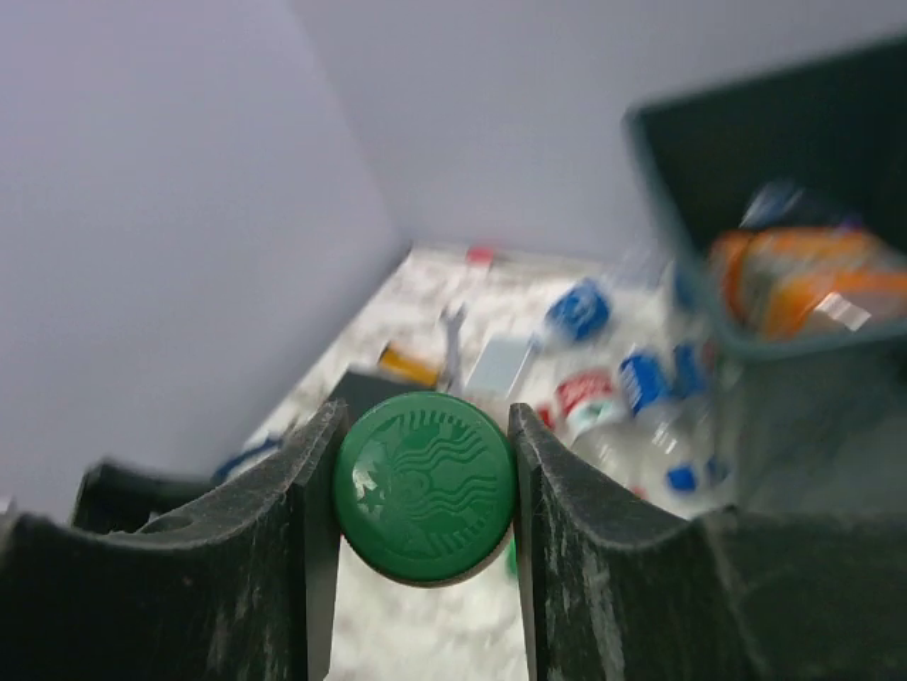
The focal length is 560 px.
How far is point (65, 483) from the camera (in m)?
0.70
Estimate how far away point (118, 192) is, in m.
0.68
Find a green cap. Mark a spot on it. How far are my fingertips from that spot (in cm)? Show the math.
Where the fingertips would meet: at (436, 417), depth ~ 14.9 cm
Green cap: at (423, 471), depth ~ 11.6 cm
Ahead = object depth - fingertip depth = 11.6 - 14.9 = -3.3 cm
Right of the fingertips ~ -0.1 cm
Down from the fingertips ~ 0.7 cm
Straight-line distance = sqrt(ahead**2 + right**2 + down**2) = sqrt((-3.3)**2 + (-0.1)**2 + 0.7**2) = 3.4 cm
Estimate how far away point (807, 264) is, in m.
0.41
